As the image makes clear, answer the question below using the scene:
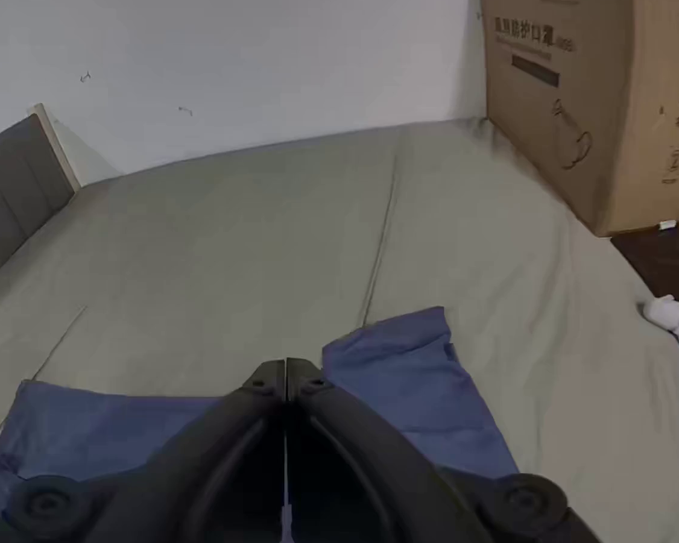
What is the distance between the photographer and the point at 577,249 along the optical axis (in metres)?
0.48

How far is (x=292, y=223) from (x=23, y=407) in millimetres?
580

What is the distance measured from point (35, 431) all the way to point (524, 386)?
2.082ft

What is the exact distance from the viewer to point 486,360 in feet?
1.24

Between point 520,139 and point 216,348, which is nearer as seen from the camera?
point 216,348

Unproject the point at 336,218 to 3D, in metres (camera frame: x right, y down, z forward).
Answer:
(-0.004, -0.097, 0.627)

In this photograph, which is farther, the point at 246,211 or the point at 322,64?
the point at 322,64

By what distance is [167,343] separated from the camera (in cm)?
44.7

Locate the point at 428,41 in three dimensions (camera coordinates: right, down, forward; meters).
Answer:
(0.274, -0.619, 0.792)

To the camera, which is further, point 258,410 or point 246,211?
point 246,211

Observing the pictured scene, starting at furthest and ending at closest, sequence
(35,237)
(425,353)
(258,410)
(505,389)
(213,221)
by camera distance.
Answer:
(35,237), (213,221), (425,353), (505,389), (258,410)

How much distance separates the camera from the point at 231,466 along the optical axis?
2.62 inches

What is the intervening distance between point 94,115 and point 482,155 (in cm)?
122.9

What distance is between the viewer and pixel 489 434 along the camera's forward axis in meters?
0.31

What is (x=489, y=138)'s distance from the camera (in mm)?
809

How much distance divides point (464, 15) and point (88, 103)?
1.25 m

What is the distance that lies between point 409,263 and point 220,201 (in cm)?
47.2

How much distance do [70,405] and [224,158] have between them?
2.647ft

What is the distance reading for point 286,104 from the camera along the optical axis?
0.92 meters

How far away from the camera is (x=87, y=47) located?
2.366 feet

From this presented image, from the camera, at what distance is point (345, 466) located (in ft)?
0.23

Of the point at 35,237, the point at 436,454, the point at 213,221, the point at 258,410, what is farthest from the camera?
the point at 35,237

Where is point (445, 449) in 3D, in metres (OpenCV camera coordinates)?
(0.109, 0.177, 0.306)
